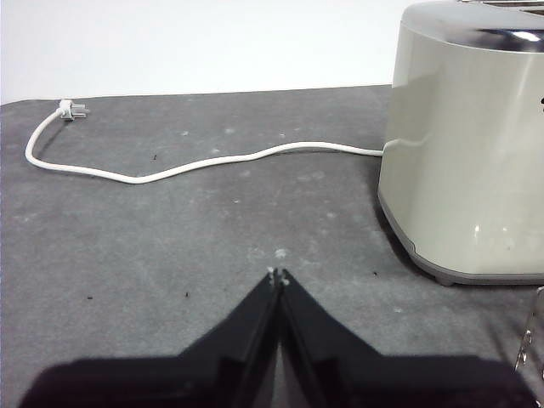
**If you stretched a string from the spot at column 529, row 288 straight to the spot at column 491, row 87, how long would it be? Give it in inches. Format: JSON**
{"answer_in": 6.5}

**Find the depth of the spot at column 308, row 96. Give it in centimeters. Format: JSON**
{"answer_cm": 70.4}

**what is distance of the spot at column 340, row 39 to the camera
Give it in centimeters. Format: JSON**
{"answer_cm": 71.4}

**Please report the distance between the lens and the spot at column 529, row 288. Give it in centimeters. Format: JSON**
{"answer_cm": 28.8}

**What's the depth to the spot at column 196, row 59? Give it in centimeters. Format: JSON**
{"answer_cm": 70.2}

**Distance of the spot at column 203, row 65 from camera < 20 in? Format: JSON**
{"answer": false}

